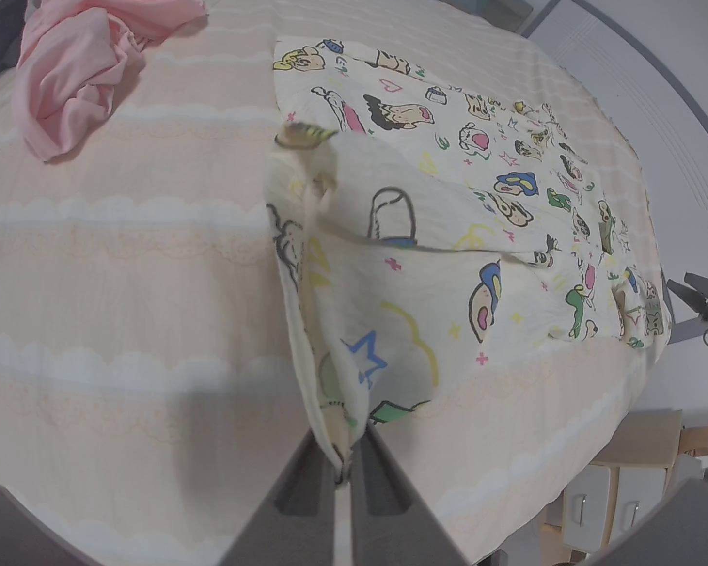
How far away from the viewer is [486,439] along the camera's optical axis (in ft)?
0.393

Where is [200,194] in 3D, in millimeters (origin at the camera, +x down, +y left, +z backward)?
(-46, 78, -111)

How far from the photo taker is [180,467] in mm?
72

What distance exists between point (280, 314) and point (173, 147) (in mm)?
117

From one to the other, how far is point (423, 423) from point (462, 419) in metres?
0.026

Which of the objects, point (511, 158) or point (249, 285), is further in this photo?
point (511, 158)

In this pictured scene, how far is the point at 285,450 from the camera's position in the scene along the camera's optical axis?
8.8 centimetres

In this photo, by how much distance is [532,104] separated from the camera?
15.29 inches

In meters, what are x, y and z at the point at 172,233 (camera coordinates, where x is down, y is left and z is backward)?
(-0.024, 0.086, -0.101)

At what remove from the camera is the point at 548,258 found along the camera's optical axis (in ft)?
0.494

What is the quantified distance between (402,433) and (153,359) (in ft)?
0.376

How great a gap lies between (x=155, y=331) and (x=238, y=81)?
180 millimetres

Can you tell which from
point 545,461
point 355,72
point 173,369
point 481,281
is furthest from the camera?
point 355,72

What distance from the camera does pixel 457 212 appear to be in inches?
4.35

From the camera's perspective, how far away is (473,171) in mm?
190

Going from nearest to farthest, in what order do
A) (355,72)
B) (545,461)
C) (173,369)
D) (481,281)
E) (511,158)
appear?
(173,369) → (481,281) → (545,461) → (355,72) → (511,158)

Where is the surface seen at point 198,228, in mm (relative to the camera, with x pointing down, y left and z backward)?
(-26, 74, -106)

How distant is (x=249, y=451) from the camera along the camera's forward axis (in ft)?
0.275

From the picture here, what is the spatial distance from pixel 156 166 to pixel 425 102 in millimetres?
230

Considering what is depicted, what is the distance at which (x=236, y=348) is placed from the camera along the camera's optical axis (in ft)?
0.315

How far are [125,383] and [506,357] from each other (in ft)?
0.660

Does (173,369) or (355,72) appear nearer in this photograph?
(173,369)

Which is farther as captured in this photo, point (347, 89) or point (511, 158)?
point (511, 158)
